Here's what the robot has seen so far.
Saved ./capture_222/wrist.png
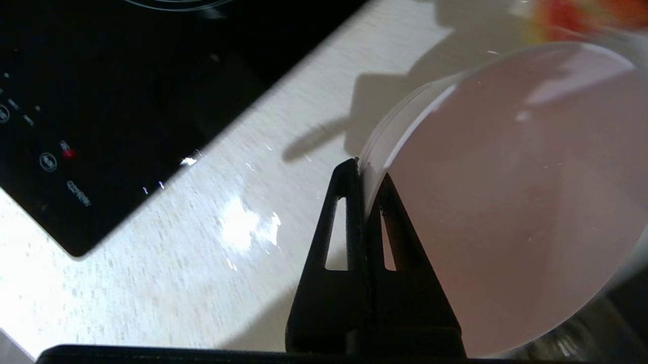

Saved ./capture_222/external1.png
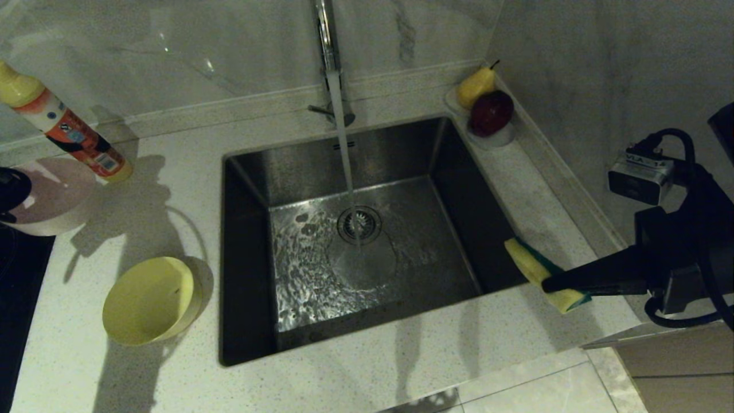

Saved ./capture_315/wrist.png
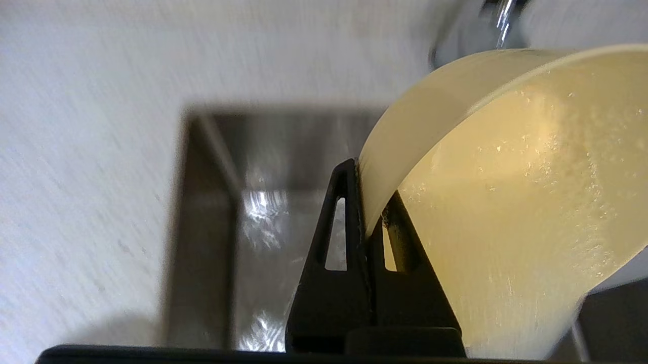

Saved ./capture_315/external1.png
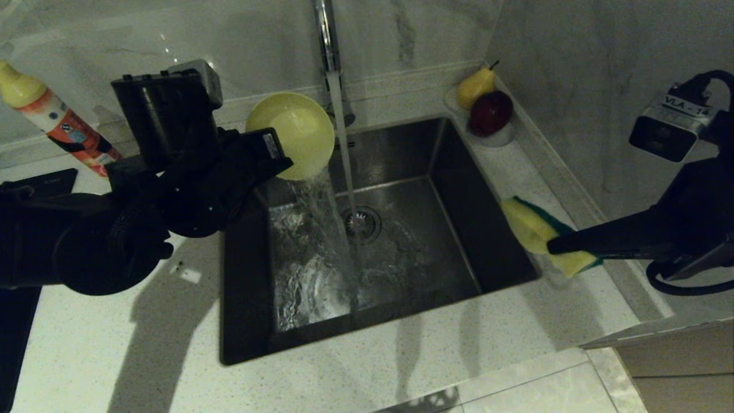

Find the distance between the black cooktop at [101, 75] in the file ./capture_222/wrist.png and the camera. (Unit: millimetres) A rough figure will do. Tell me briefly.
Somewhere near 240 mm.
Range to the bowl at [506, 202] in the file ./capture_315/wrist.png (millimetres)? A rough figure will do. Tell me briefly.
Its depth is about 165 mm.
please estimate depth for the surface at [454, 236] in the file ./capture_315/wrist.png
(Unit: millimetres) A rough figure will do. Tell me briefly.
163 mm, roughly.
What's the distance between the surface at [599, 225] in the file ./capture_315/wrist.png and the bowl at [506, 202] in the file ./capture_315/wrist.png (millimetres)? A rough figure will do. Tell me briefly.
I'd say 38 mm.
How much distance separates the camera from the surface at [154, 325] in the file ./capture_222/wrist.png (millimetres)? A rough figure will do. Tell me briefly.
Roughly 280 mm from the viewpoint.
